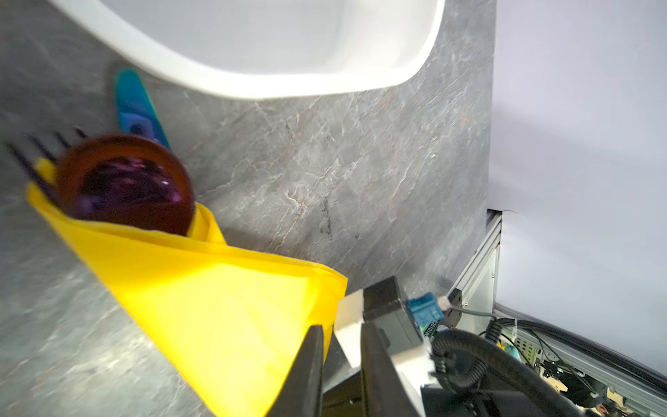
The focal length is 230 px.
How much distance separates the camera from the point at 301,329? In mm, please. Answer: 175
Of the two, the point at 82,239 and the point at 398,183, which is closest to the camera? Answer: point at 82,239
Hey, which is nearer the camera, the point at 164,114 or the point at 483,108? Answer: point at 164,114
